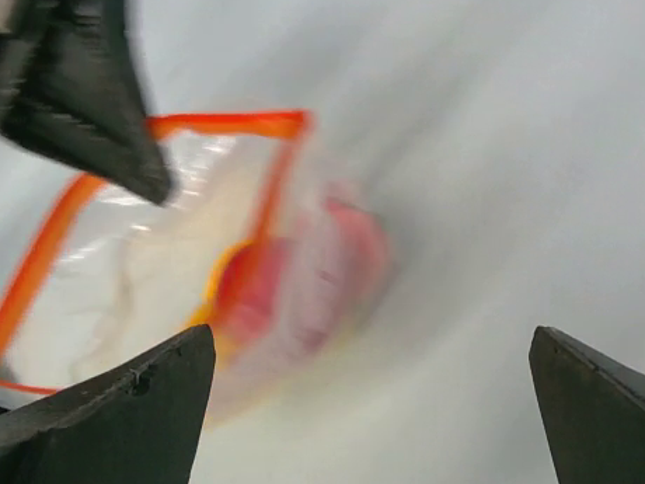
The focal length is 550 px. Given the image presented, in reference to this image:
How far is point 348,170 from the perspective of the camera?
477 millimetres

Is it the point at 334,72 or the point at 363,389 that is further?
the point at 334,72

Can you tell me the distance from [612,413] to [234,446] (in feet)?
1.275

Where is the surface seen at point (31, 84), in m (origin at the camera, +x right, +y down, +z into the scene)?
(-0.129, -0.070, 0.261)

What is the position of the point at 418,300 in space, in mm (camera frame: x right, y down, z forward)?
(75, 46, 418)

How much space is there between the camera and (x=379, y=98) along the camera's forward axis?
48.9cm

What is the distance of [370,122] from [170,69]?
0.239m

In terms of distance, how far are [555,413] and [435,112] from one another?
1.231 ft

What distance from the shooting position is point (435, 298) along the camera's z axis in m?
0.414

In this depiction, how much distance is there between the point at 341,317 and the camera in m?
0.428

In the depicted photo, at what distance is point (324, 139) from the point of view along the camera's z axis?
1.628 ft

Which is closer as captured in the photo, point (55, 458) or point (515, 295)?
point (55, 458)

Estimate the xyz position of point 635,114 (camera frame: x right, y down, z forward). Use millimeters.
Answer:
(240, -98, 402)

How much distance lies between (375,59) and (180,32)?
0.753 feet

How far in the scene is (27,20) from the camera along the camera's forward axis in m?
0.236

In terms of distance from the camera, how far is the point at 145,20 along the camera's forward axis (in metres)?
0.636

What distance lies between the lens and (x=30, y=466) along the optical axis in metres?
0.073

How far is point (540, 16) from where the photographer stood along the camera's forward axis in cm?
45.7

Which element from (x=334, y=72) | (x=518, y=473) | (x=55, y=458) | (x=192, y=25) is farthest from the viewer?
(x=192, y=25)

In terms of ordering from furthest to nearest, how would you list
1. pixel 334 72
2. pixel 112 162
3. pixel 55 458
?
pixel 334 72 → pixel 112 162 → pixel 55 458

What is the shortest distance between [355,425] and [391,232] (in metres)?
0.154

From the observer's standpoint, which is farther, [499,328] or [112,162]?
[499,328]

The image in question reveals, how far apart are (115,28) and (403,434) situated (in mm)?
309
